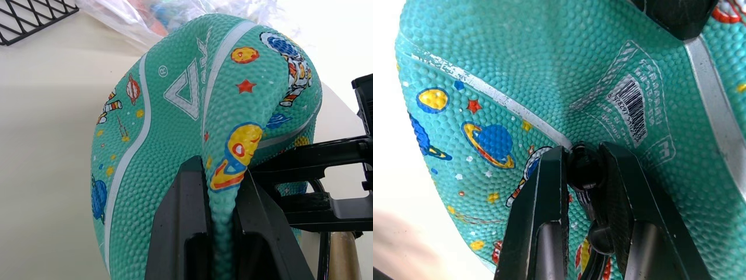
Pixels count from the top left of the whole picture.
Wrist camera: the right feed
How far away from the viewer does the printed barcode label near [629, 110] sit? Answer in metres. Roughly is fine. 0.09 m
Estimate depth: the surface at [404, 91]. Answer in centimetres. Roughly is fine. 7 cm
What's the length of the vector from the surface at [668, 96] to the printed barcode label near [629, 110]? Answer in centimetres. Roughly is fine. 2 cm
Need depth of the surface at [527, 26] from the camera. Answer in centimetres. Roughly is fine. 7 cm
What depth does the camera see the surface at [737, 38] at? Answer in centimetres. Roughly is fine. 6 cm
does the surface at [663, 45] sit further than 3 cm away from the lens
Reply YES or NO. YES
